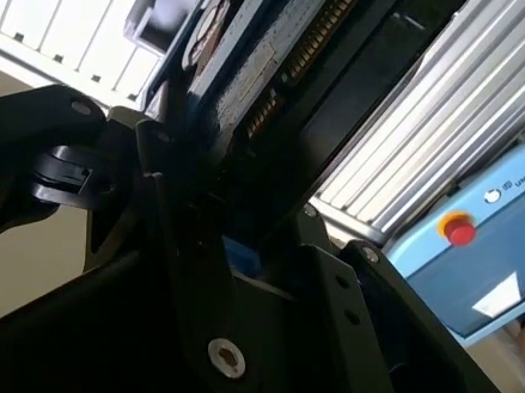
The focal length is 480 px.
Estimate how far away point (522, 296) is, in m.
0.576
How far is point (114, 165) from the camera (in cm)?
11.1
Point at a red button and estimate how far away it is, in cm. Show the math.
Position in the image: (461, 231)
Edge pixels: (449, 221), (469, 241)
Apparent size = √((469 - 449)² + (241 - 221)²) = 28 px
True size ≈ 3.0 cm
Distance from the camera = focal length · true size / apparent size = 480 · 3.0 / 28 = 51.4 cm
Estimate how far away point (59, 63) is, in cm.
45.6
